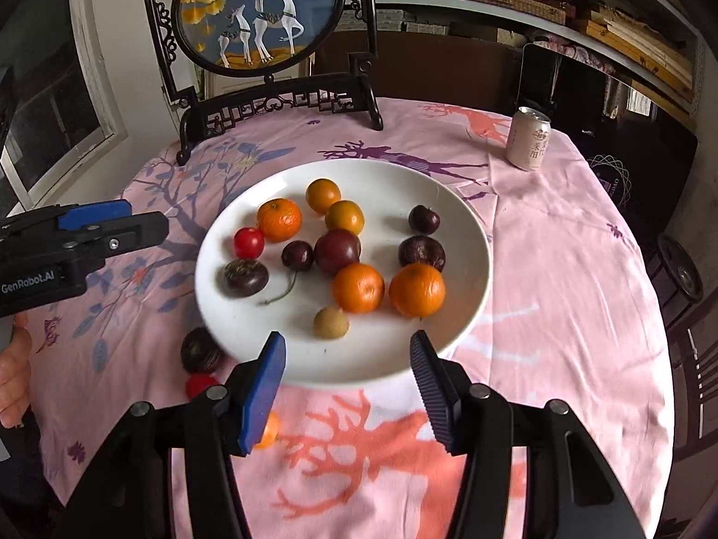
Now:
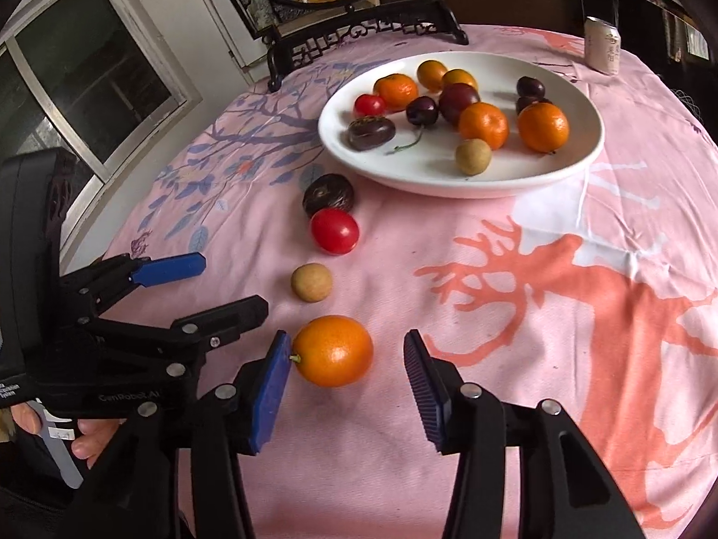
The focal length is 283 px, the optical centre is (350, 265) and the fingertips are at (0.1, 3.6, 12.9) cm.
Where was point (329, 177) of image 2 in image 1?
[201, 332]
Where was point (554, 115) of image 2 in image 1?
[429, 283]
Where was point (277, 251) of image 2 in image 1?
[163, 392]
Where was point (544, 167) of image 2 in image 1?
[407, 337]
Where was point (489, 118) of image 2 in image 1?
[362, 284]
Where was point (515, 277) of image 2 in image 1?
[357, 450]
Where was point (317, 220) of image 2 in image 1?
[188, 387]
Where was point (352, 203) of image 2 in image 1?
[222, 361]
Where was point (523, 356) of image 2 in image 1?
[356, 512]
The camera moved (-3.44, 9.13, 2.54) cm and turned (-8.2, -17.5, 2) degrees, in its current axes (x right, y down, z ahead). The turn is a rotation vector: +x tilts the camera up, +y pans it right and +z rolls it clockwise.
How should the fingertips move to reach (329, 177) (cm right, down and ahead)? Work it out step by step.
Match in image 1: (201, 332)
Lens distortion: too large to triangulate
Depth ≈ 20.4 cm
Right of the camera ≈ -1.5 cm
Down from the camera ≈ -6.6 cm
From the fingertips = (right, down, depth) − fingertips = (-1.5, -6.6, 20.4) − (0.1, 3.6, 12.9) = (-1.6, -10.2, 7.5) cm
Would the fingertips close on that exact spot? no
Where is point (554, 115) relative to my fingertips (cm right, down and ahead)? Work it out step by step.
Match in image 1: (429, 283)
Lens distortion: too large to triangulate
Depth ≈ 13.9 cm
Right of the camera ≈ 14.4 cm
Down from the camera ≈ -10.6 cm
From the fingertips = (right, down, depth) − fingertips = (14.4, -10.6, 13.9) − (0.1, 3.6, 12.9) = (14.3, -14.2, 1.0) cm
Would the fingertips close on that exact spot? no
